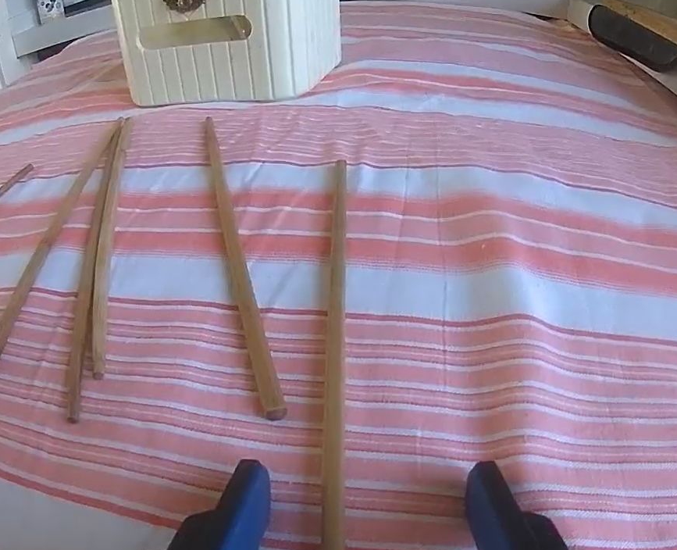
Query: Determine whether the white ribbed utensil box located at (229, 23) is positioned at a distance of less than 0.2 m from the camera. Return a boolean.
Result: False
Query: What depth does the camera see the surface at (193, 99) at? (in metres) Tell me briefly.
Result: About 0.345 m from the camera.
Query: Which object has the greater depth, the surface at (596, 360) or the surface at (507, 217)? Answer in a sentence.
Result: It would be the surface at (507, 217).
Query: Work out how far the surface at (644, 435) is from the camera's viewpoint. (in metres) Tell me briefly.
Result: About 0.120 m from the camera.
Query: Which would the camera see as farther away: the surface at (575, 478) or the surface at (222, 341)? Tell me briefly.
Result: Probably the surface at (222, 341).
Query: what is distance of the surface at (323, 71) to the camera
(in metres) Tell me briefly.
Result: 0.361 m.
